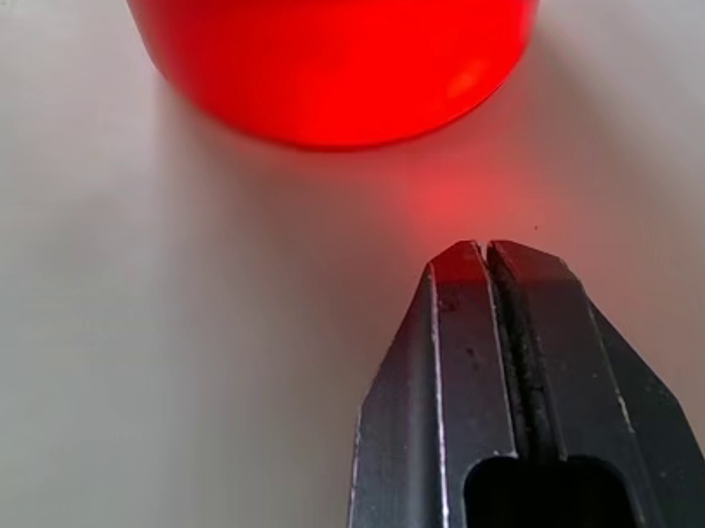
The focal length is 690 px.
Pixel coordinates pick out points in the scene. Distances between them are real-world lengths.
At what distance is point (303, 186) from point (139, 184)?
0.03 meters

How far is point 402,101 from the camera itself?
114 mm

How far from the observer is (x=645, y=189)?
0.11 m

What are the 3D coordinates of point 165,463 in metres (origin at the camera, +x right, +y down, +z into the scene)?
(-0.025, 0.027, 0.093)

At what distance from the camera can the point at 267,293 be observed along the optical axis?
4.20 inches

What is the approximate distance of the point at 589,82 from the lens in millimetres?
128

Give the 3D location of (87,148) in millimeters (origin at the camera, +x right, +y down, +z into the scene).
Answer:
(-48, -21, 125)

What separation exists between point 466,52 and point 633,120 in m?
0.04

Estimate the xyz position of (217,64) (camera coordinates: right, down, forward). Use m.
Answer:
(-0.022, -0.032, 0.110)

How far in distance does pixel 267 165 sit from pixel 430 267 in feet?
0.17

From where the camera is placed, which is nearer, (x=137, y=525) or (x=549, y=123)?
(x=137, y=525)

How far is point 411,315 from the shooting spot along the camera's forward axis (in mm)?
74

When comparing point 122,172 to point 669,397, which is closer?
point 669,397

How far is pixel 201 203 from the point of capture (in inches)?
4.62

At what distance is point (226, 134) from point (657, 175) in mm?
78

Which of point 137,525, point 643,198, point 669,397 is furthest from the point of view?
point 643,198

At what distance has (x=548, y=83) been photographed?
5.04 inches

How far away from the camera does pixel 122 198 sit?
0.12 m

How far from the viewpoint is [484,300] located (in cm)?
7.3

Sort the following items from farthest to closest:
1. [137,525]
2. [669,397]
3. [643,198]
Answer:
[643,198]
[137,525]
[669,397]

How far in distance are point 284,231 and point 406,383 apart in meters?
0.05

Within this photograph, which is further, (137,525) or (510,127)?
(510,127)

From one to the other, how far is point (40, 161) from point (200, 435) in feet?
0.20
